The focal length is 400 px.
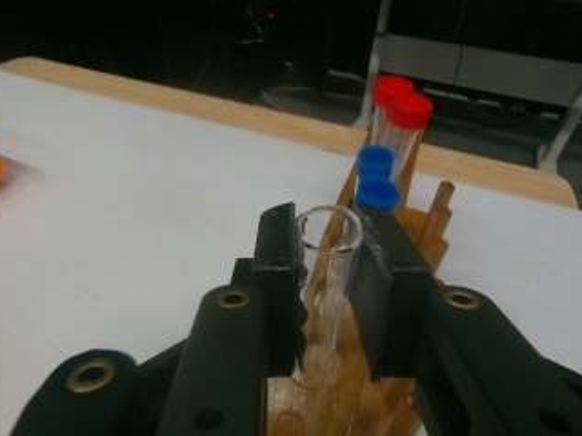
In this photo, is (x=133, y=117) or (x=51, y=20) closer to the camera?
(x=133, y=117)

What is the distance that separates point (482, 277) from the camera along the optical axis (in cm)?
28.7

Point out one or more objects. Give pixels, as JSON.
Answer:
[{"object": "uncapped glass test tube", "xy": [331, 273]}]

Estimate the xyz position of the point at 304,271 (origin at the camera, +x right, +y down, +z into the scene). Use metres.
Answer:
(0.003, 0.011, 0.082)

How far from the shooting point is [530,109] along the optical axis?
6.156ft

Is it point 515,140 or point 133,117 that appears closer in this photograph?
point 133,117

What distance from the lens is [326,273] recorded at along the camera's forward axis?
0.268ft

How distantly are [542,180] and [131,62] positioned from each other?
1.570 m

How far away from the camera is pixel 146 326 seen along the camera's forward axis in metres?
0.243

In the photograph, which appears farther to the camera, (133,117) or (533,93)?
(533,93)

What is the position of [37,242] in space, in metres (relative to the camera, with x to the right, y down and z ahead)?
(-0.191, 0.018, 0.292)

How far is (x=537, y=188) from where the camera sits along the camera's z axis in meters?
0.411

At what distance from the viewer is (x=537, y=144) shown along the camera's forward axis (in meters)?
1.720

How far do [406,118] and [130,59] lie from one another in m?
1.638

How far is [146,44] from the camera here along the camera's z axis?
1.511m

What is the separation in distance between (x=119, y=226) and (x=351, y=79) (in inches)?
81.09

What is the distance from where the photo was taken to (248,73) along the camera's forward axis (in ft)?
6.154

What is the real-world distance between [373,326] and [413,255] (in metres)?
0.017
